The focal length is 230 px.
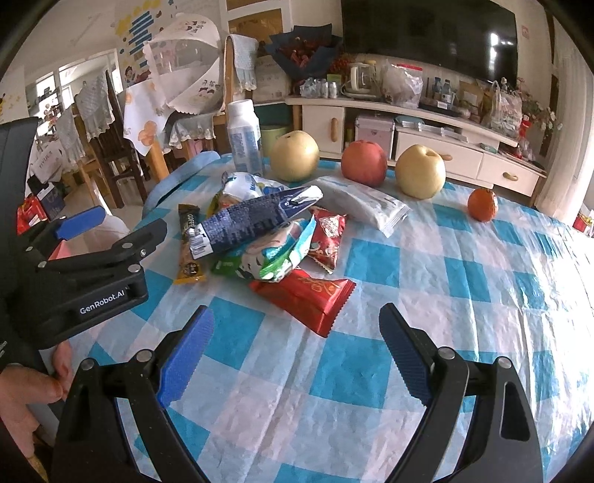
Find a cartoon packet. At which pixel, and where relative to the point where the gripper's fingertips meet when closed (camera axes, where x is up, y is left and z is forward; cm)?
[278,256], offset (2.9, 1.5, 3.5)

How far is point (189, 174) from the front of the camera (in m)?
0.417

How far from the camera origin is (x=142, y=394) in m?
0.046

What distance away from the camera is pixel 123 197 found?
1.337 m

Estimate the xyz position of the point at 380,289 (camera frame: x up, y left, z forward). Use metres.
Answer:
(-0.040, -0.075, 0.200)

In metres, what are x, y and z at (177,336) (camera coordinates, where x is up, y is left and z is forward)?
(-0.037, 0.050, 0.080)

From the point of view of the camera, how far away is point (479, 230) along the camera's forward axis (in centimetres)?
25.0

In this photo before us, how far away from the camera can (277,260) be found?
6.42 inches

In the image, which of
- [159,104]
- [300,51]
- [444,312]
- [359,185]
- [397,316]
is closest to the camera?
[397,316]

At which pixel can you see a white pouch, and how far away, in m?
(364,204), 0.246 m

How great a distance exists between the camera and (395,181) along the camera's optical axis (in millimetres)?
342

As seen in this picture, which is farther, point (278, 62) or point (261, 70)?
point (261, 70)

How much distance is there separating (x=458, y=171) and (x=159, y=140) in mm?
1813

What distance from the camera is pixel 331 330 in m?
0.176

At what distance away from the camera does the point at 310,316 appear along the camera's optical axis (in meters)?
0.171

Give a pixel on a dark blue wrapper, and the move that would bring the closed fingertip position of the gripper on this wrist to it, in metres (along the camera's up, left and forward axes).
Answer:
(253, 223), offset (0.057, 0.043, 0.075)

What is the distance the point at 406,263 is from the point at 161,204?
1.262ft

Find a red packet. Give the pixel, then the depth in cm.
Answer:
(308, 297), 17.5 cm

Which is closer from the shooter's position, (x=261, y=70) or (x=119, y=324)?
(x=119, y=324)

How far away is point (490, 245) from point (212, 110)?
1432 millimetres

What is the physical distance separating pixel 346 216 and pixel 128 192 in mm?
1880
